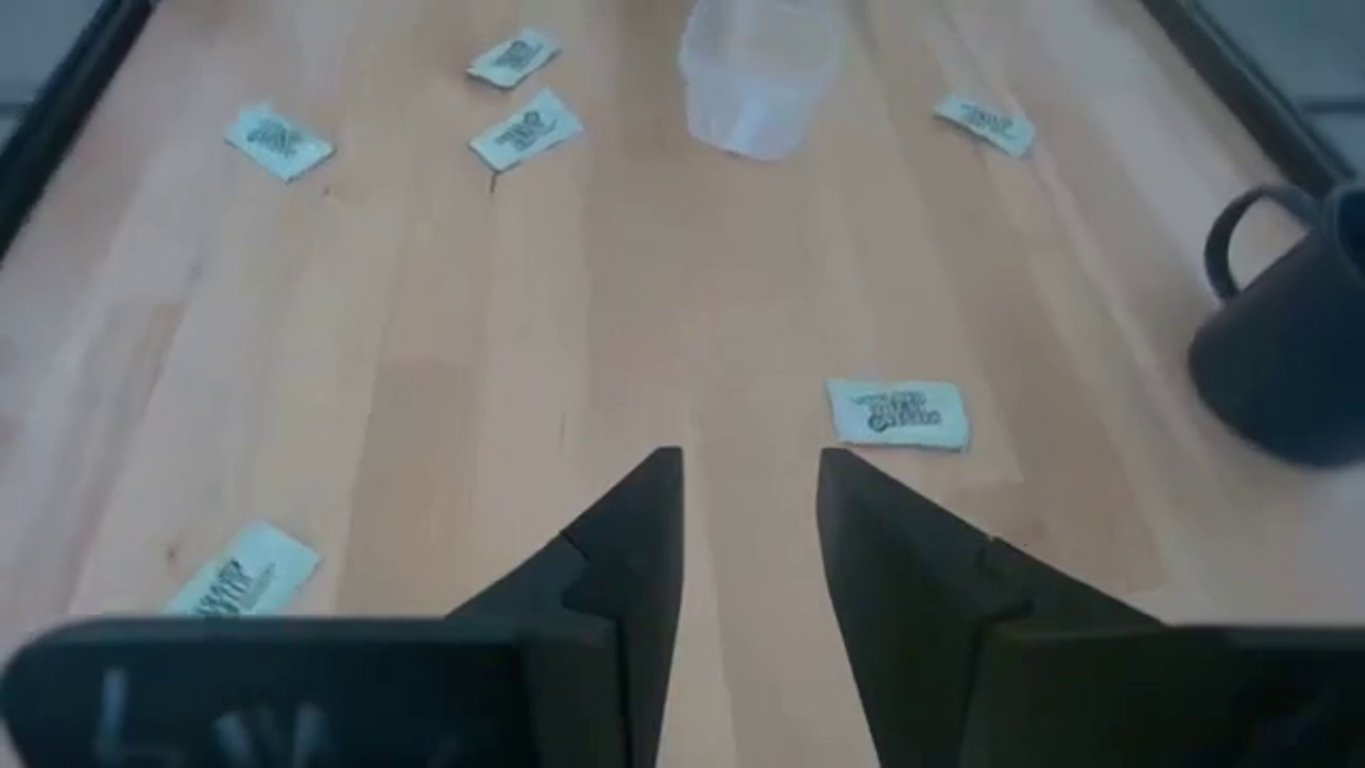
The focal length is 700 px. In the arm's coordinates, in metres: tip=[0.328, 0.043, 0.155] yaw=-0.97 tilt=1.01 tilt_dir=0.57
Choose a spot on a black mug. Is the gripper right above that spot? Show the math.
Black mug: at (1276, 350)
Going straight down, the gripper lands at: (688, 721)
Gap right in the image ≈ 0.250 m
Gap up in the image ≈ 0.138 m
Image right, in the arm's axes = (cos(yaw), sin(yaw)) = (cos(-0.97), sin(-0.97)) = (0.565, -0.825)
Image up, in the arm's axes = (-sin(yaw), cos(yaw)) = (0.825, 0.565)
Move = gap right · image right + gap up · image up = 0.250 · (0.565, -0.825) + 0.138 · (0.825, 0.565) = (0.255, -0.128) m
New position = tip + move = (0.328, 0.043) + (0.255, -0.128) = (0.583, -0.085) m
Distance to move = √(0.255² + (-0.128)²) = 0.285 m
Lined up (within 0.02 m)? 0.285 ≥ 0.02, so no
